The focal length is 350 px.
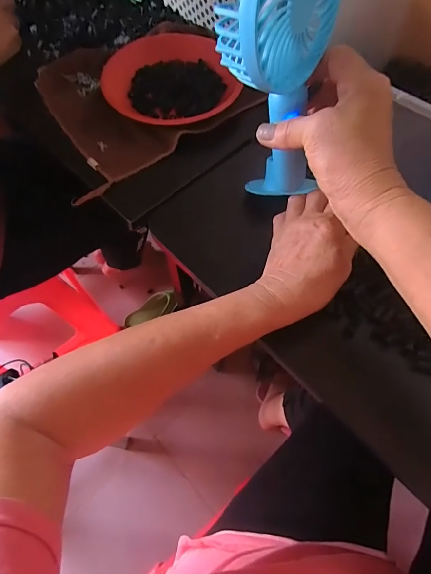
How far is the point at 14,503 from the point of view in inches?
7.93

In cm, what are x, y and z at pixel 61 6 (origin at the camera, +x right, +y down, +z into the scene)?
(-28.4, -51.7, 64.6)

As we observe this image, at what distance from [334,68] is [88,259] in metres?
1.186

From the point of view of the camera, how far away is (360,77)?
0.787 ft

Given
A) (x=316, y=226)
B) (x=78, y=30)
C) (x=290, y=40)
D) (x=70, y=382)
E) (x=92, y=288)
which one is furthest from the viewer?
(x=92, y=288)

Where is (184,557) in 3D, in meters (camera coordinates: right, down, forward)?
(-0.038, 0.326, 0.423)

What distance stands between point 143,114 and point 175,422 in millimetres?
834

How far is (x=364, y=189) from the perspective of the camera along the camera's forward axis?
23.8 cm

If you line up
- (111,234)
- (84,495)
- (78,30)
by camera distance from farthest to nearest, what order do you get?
(84,495), (111,234), (78,30)

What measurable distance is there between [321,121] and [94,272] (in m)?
1.163

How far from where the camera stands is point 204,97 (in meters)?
0.501

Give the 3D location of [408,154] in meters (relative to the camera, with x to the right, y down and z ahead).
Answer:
(0.196, -0.135, 0.356)

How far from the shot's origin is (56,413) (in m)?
0.251

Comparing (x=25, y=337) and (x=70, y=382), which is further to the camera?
(x=25, y=337)

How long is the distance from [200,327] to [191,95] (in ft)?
1.236

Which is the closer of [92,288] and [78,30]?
[78,30]

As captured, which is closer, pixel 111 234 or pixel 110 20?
pixel 110 20

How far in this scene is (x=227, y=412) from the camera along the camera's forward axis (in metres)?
1.026

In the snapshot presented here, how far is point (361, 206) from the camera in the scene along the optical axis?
0.793 ft

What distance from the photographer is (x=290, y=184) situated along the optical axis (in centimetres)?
36.9

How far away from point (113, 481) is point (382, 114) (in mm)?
1023

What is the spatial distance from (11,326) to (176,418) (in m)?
0.727

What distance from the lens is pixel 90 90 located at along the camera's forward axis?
53.4cm
